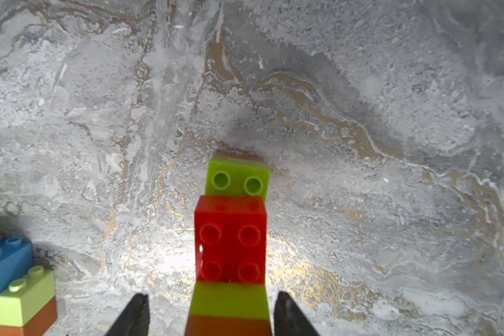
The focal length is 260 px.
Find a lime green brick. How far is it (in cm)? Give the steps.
Pixel: (10, 308)
Endpoints: (9, 284), (27, 321)
Apparent size = √((27 - 9)² + (321 - 284)²) = 41 px
Actual size ≈ 2.5 cm
Distance = focal length × actual size / apparent size = 260 × 2.5 / 41 = 15.9 cm
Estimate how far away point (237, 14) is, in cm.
16.1
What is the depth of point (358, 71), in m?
0.158
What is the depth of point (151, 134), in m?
0.176
